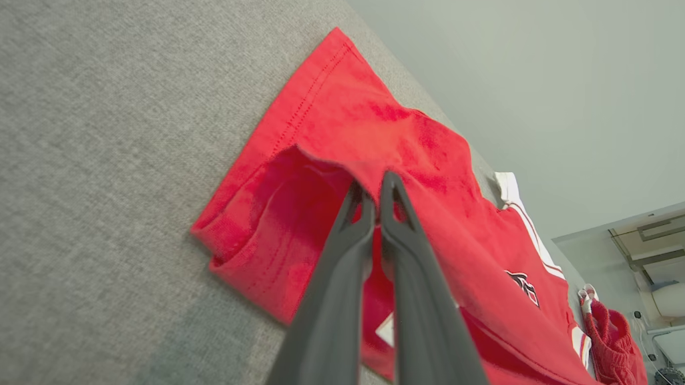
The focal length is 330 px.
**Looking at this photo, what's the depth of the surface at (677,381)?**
211.1 centimetres

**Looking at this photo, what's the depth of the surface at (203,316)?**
11.6 centimetres

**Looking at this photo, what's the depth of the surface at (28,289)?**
9.1 centimetres

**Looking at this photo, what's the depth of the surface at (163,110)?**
12.7 centimetres

